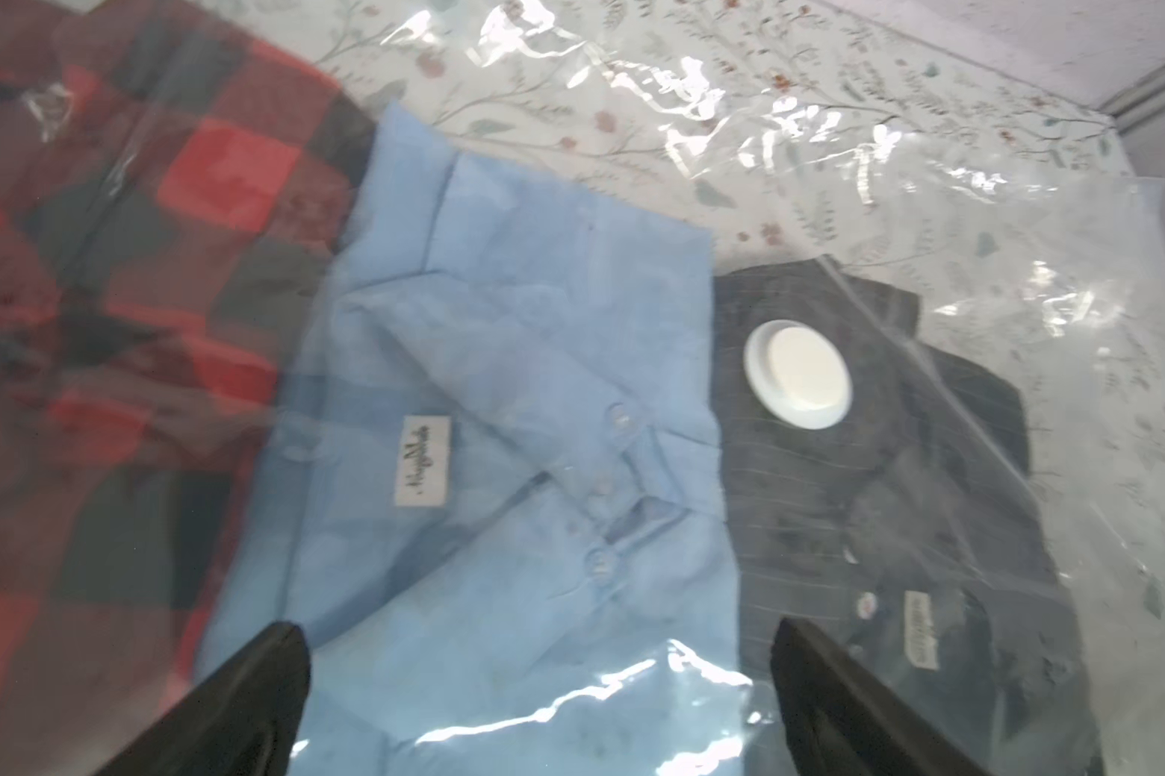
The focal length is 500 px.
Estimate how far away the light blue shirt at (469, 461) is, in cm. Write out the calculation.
True size ≈ 18.3 cm
Edge pixels: (261, 461), (718, 461)
Size in the image = 718 - 261 = 457 px
Depth = focal length × true size / size in the image = 500 × 18.3 / 457 = 20.0 cm
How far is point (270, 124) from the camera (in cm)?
20.8
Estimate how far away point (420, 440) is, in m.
0.195
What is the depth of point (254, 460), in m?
0.180
